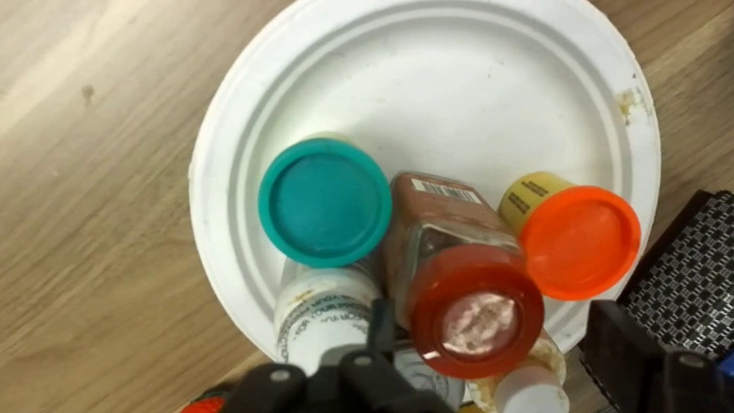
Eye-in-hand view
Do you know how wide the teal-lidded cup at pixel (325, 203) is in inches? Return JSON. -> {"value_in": 2}
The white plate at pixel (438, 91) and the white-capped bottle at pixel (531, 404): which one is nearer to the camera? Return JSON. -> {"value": "white-capped bottle"}
